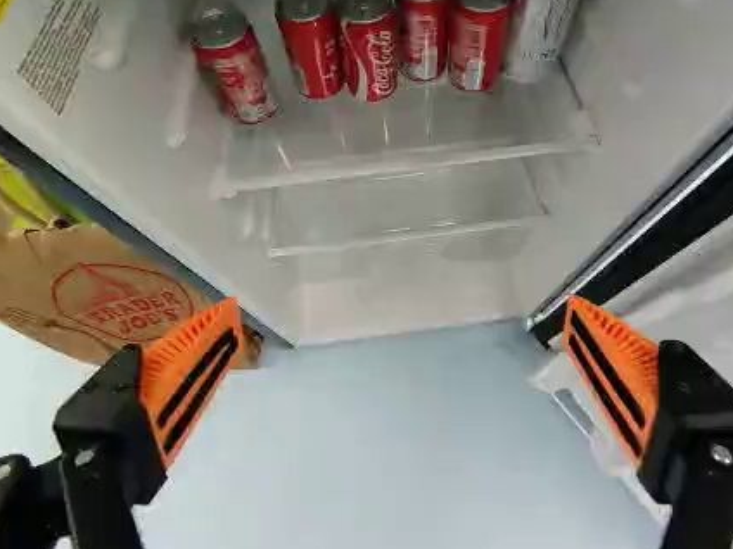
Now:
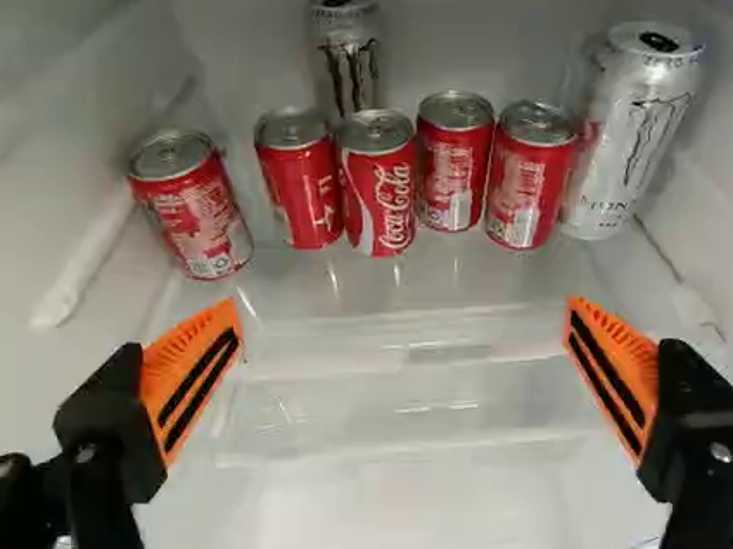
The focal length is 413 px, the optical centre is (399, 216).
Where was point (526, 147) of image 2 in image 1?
[473, 13]
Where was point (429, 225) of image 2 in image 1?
[407, 76]
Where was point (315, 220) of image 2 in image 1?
[323, 75]
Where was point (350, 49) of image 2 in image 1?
out of view
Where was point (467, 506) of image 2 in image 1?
[443, 288]
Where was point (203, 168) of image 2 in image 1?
[244, 38]
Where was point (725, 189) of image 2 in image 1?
[608, 39]
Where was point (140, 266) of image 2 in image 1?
[207, 114]
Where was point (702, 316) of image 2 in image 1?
[589, 131]
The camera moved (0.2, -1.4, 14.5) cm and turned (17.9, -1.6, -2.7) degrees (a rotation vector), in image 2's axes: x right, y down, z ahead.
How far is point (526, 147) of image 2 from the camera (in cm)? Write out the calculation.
In image 1: (473, 13)
Lens distortion: small
With the camera's turn undone = (473, 13) rotated by (-17.9, 1.6, 2.7) degrees = (483, 159)
Disparity in x = 483 - 526 = -43 px
Pixels from centre = 483 - 399 = 84 px
Depth = (focal length · move right - pixels from centre · move ahead) / disparity = (413 · 0.2 - 84 · 14.5) / (-43) = (82.6 - 1218) / (-43) = -1135.4 / (-43) = 26.4 cm
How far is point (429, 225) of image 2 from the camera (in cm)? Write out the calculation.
In image 1: (407, 76)
Lens distortion: small
With the camera's turn undone = (407, 76) rotated by (-17.9, 1.6, 2.7) degrees = (421, 211)
Disparity in y = 211 - 225 = -14 px
Pixels from centre = 211 - 216 = -5 px
Depth = (focal length · move down - pixels from centre · move ahead) / disparity = (413 · (-1.4) - (-5) · 14.5) / (-14) = (-578.2 - (-72.5)) / (-14) = -505.7 / (-14) = 36.1 cm
